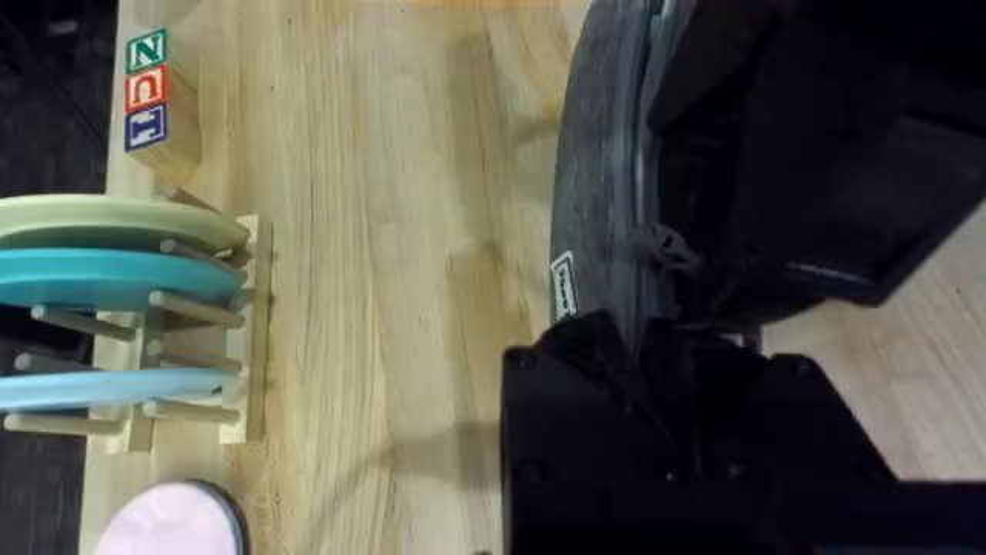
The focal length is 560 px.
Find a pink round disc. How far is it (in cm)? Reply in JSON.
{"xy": [176, 518], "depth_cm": 27.8}
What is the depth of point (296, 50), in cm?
37.5
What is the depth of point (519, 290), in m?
0.291
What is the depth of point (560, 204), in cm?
24.8
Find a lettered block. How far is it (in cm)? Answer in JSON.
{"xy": [145, 85], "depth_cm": 35.1}
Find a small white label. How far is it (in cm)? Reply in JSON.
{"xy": [563, 267], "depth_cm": 23.9}
